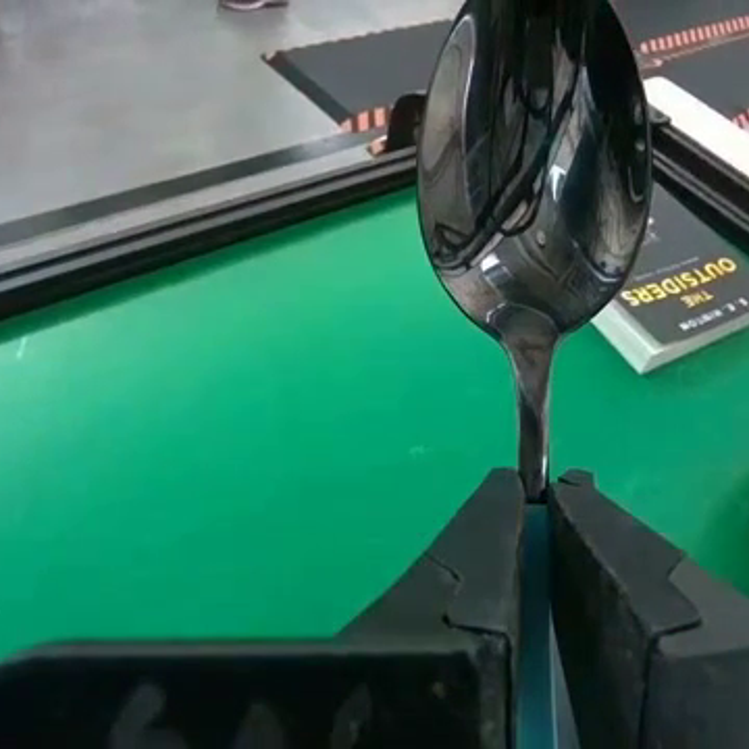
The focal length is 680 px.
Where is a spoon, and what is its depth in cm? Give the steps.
Pixel: (533, 167)
Edge pixels: (427, 250), (635, 250)
Size in pixels = 635 - 427 = 208 px
Physical size ≈ 3.4 cm
Distance = focal length × physical size / size in pixels = 680 × 3.4 / 208 = 11.1 cm
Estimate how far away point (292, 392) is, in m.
0.360
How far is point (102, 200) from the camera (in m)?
1.683
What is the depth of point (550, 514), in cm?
9.1
